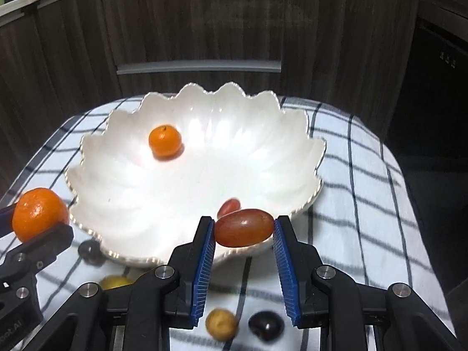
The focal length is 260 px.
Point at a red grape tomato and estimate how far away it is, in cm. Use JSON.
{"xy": [245, 228], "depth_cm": 11.2}
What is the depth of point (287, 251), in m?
0.091
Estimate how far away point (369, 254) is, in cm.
21.9
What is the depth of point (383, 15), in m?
0.601
